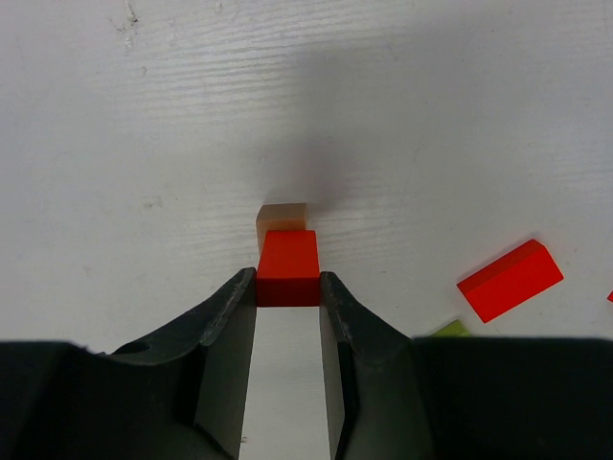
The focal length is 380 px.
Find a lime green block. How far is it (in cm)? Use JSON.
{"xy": [458, 328], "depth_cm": 22.9}
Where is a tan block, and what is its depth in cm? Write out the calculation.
Location: (282, 218)
Edges: (257, 229), (306, 224)
Size in pixels = √((306 - 257)² + (229 - 224)²) = 49 px
Real size ≈ 2.4 cm
Distance = focal length × real size / size in pixels = 380 × 2.4 / 49 = 18.6 cm
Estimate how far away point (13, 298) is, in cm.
23.2
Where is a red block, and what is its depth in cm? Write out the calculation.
Location: (524, 272)
Edges: (472, 304), (550, 256)
Size in pixels = √((550 - 472)² + (304 - 256)²) = 92 px
Real size ≈ 4.8 cm
Distance = focal length × real size / size in pixels = 380 × 4.8 / 92 = 19.8 cm
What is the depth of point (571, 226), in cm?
20.6
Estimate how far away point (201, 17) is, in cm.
17.0
